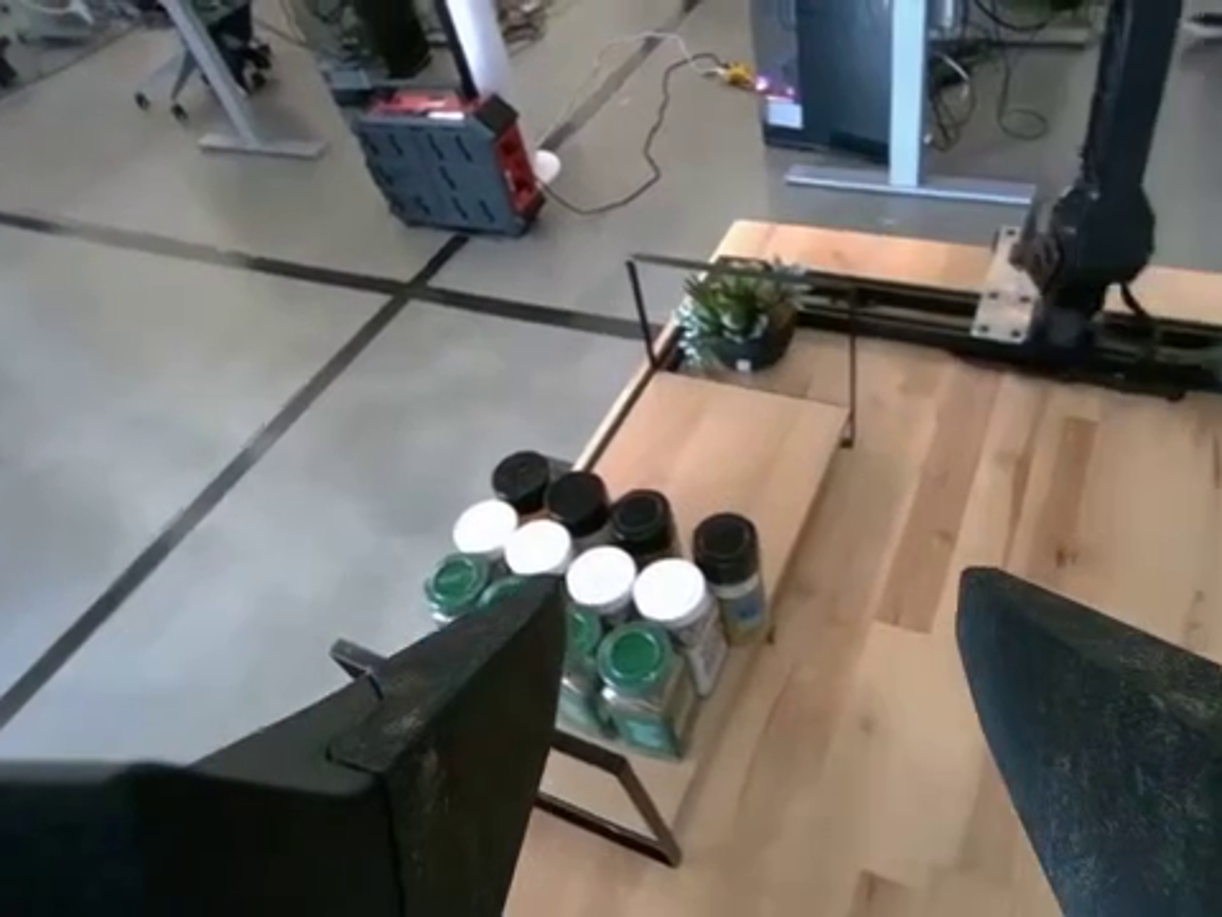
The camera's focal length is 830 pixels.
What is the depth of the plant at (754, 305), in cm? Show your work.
Real size ≈ 11.8 cm
Endpoints: (680, 328), (794, 293)
Apparent size = √((794 − 680)² + (328 − 293)²) = 119 px
Distance from the camera = focal length × real size / apparent size = 830 × 11.8 / 119 = 82.3 cm
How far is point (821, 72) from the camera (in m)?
2.53
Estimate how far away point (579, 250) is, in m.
2.53
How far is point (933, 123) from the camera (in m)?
2.68
